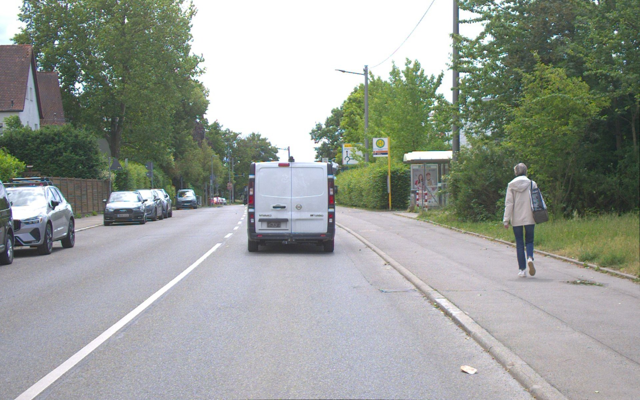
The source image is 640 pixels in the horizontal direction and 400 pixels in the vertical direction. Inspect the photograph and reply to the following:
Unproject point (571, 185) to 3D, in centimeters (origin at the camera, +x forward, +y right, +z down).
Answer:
(2911, 646, -27)

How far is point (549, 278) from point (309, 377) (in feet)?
29.3

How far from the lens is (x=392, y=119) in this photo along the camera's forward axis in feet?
223

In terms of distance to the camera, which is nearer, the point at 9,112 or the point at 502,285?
the point at 502,285

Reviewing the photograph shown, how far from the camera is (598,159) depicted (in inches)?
1344

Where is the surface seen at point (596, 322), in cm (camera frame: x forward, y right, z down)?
(1174, 287, 129)

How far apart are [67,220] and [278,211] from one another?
7.01m

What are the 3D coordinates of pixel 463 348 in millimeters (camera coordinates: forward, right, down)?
(10470, 1331, 1393)

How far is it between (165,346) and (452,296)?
17.2 feet

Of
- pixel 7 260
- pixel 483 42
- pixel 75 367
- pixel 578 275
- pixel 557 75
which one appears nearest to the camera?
pixel 75 367

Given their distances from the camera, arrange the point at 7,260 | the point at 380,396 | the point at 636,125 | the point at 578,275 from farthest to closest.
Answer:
the point at 636,125 → the point at 7,260 → the point at 578,275 → the point at 380,396

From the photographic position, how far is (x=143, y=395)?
8.14 metres

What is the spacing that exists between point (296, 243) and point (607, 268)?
7081 millimetres

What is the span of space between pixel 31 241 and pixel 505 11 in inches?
673

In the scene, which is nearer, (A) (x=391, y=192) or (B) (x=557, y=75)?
(B) (x=557, y=75)

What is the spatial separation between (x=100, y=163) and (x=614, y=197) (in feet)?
130

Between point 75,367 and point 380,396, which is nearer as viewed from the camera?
point 380,396

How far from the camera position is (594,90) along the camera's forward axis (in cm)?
2905

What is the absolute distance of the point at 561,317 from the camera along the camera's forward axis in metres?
12.3

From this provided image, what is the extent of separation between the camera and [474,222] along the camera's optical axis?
36.0 metres

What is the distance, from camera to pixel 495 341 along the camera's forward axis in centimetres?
1057

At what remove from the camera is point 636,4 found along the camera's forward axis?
27.4 metres

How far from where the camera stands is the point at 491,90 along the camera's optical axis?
40.8 m
